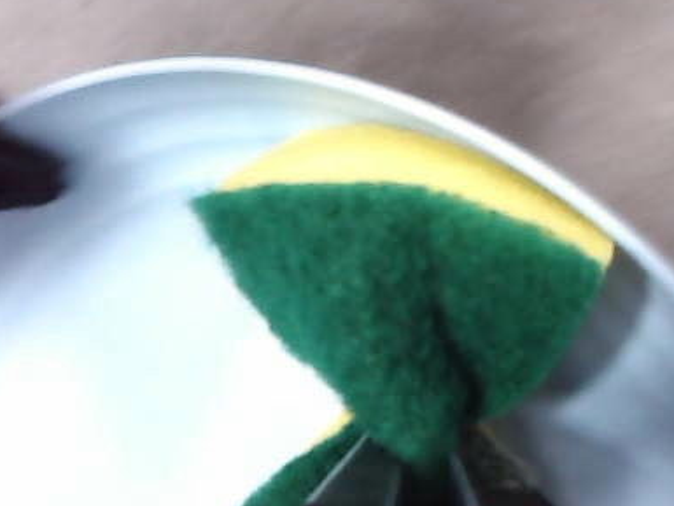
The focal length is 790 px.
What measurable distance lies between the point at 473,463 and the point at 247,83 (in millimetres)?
99

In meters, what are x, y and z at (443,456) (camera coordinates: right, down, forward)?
(0.015, 0.029, 0.112)

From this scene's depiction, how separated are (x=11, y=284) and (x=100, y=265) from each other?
0.022 m

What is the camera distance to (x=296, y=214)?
128 millimetres

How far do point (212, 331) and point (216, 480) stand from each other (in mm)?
39

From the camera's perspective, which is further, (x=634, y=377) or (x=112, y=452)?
(x=112, y=452)

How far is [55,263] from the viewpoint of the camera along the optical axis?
0.212 meters

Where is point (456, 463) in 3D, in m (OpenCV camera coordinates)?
(0.016, 0.029, 0.107)

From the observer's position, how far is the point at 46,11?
0.408 m

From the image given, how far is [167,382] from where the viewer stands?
0.214m

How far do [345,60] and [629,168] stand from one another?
5.12 inches

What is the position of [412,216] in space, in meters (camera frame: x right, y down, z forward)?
(0.012, -0.006, 0.124)

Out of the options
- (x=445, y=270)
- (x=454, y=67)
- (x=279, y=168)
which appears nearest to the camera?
(x=445, y=270)

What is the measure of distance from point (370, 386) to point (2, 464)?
0.456 feet

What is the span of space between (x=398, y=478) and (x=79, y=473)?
134mm

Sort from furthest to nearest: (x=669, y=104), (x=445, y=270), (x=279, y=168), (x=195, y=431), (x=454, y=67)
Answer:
(x=454, y=67) → (x=669, y=104) → (x=195, y=431) → (x=279, y=168) → (x=445, y=270)

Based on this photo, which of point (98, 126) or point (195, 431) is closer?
point (98, 126)

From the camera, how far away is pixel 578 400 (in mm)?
175

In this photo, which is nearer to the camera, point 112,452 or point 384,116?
point 384,116

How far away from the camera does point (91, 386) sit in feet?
0.702

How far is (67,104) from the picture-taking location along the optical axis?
0.176m

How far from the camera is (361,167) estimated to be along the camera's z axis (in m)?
0.159

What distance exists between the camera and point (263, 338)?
0.684 feet
